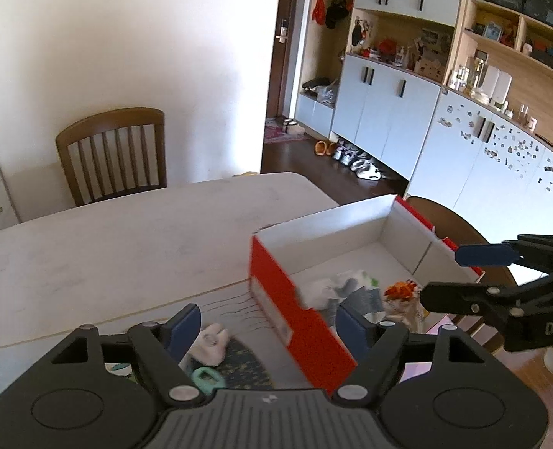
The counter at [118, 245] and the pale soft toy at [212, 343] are 10.3 inches apart.
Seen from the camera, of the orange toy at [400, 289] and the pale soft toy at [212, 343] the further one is the orange toy.
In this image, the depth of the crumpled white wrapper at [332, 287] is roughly 14.3 inches.
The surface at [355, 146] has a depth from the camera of 99.5 inches.
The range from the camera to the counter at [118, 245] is 17.5 inches.
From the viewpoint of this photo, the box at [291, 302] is 11.9 inches away.
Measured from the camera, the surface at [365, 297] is 13.1 inches away.
